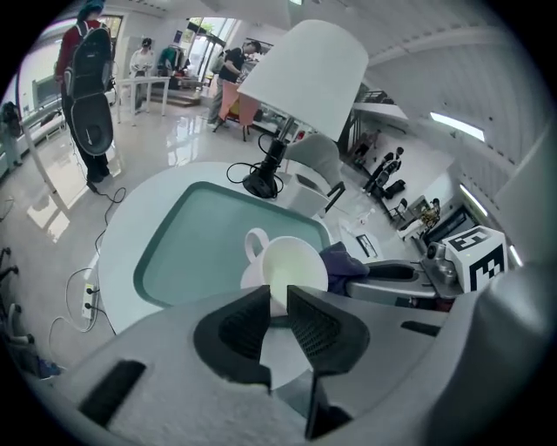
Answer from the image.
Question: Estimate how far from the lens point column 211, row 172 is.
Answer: 0.297 metres

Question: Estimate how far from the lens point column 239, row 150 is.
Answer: 1.793 metres

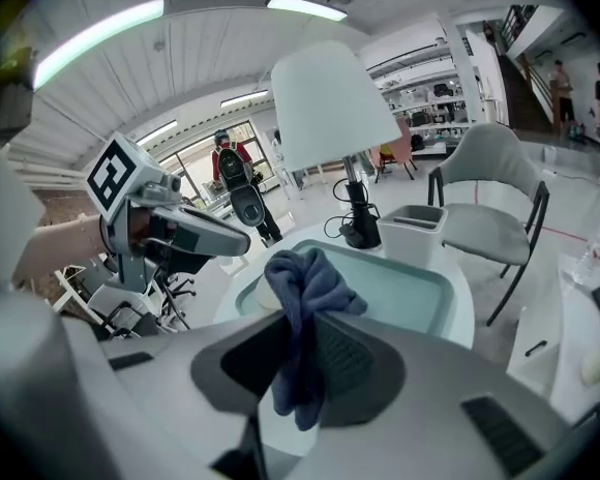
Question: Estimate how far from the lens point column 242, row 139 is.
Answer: 3.854 metres

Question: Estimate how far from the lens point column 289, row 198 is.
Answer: 3.316 metres

